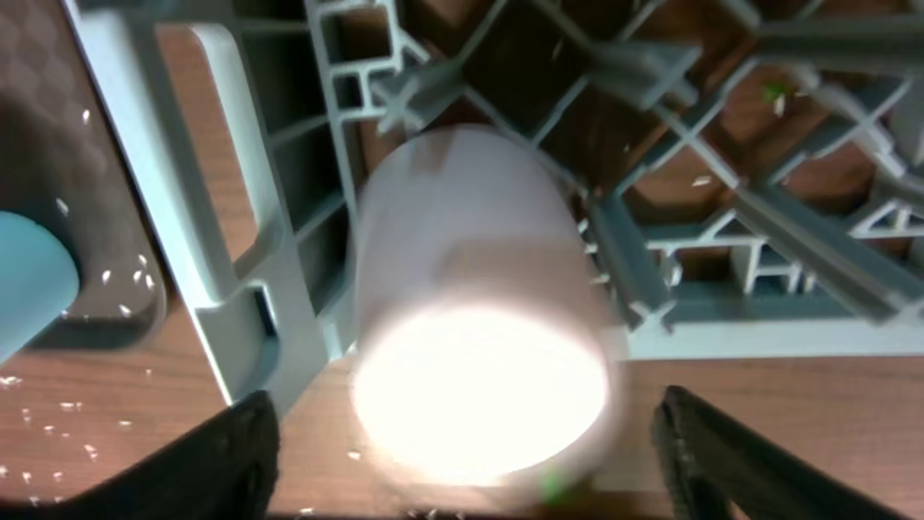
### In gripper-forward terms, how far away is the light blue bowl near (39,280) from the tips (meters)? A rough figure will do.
0.12 meters.

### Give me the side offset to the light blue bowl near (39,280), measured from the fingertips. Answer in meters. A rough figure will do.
Left 0.19 meters.

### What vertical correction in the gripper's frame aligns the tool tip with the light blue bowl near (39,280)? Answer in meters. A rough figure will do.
Down 0.03 meters.

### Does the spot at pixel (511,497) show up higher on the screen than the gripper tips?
No.

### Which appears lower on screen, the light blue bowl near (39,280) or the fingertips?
The fingertips.

